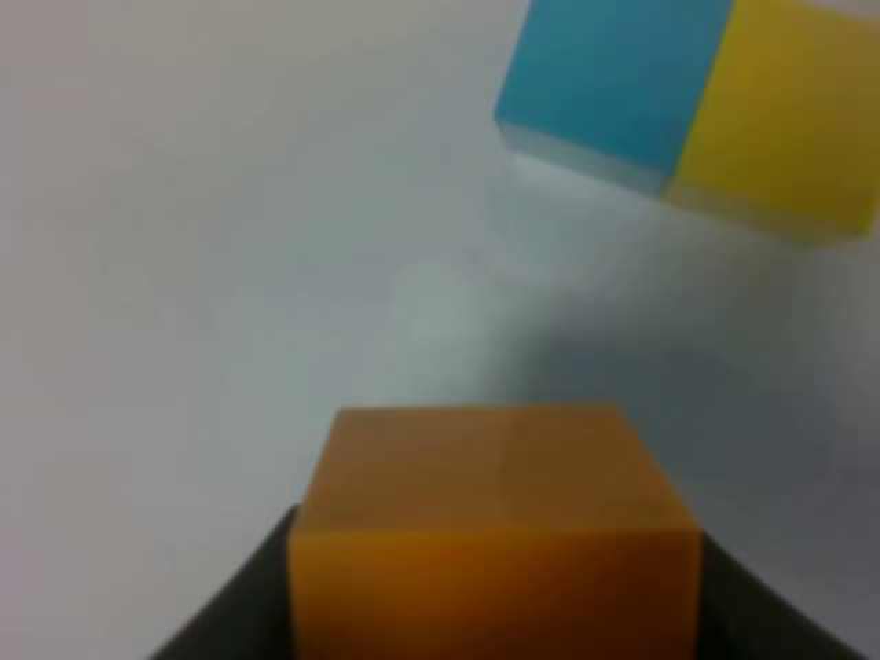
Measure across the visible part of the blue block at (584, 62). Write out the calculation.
True size ≈ 4.0 cm
Edges: (519, 41), (698, 99)
Apparent size = sqrt((698 - 519)^2 + (99 - 41)^2) = 188 px
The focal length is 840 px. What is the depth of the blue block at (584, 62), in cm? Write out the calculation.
Distance from the camera = focal length * true size / apparent size = 840 * 4.0 / 188 = 17.9 cm
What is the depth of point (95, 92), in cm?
24.5
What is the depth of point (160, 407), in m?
0.241
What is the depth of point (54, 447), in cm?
24.6
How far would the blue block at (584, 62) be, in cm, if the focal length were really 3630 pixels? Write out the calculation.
Distance from the camera = focal length * true size / apparent size = 3630 * 4.0 / 188 = 77.2 cm
